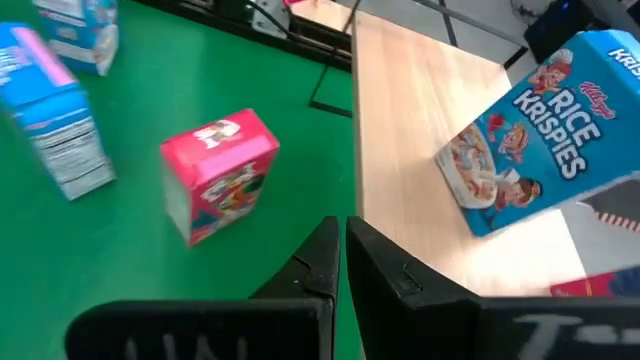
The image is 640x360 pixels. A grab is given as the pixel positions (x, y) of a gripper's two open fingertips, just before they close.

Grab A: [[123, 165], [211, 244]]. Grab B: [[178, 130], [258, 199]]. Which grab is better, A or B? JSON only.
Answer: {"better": "B", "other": "slips"}

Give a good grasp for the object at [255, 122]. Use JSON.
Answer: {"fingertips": [[156, 172], [278, 171]]}

